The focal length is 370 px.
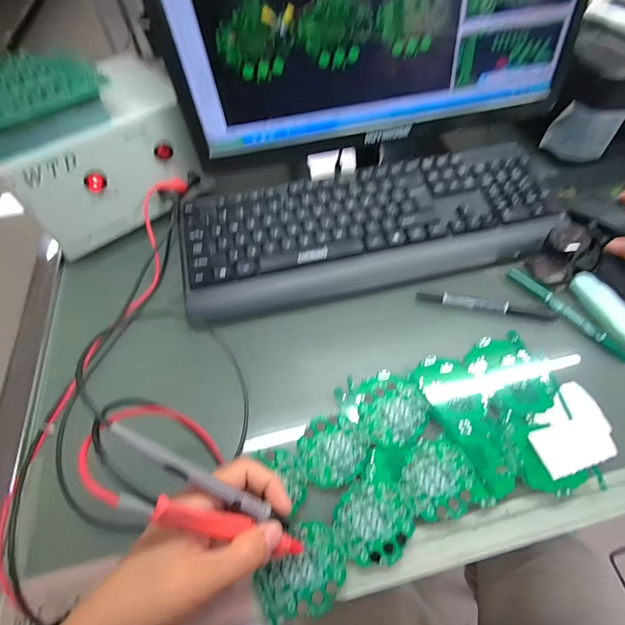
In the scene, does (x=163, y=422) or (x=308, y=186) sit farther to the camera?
(x=308, y=186)

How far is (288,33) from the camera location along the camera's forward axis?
1.209ft

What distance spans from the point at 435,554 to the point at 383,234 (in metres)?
0.30

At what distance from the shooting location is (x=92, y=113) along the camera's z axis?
1.296 feet

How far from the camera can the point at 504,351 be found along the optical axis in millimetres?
344

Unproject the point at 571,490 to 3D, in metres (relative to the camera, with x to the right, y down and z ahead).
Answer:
(0.202, 0.139, 0.270)

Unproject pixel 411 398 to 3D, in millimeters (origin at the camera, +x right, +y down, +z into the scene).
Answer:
(87, 76, 316)

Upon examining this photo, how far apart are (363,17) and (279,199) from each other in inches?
7.53

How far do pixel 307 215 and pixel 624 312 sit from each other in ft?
1.11

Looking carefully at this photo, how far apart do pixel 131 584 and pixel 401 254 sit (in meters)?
0.35

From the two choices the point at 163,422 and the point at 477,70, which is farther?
the point at 477,70

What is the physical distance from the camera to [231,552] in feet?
0.70

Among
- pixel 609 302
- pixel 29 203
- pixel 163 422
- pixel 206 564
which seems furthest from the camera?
pixel 29 203

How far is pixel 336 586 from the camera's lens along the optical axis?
0.25 meters

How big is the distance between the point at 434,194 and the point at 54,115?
400 mm

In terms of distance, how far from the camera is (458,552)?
10.39 inches

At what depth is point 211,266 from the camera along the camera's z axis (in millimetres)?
400

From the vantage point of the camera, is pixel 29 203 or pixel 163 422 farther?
pixel 29 203

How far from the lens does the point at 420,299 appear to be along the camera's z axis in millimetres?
391

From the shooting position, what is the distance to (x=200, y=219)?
0.43 meters

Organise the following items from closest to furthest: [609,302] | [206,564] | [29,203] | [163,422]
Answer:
[206,564] < [163,422] < [609,302] < [29,203]

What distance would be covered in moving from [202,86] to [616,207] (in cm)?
47.0

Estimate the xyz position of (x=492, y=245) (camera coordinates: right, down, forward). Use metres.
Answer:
(0.203, -0.074, 0.407)
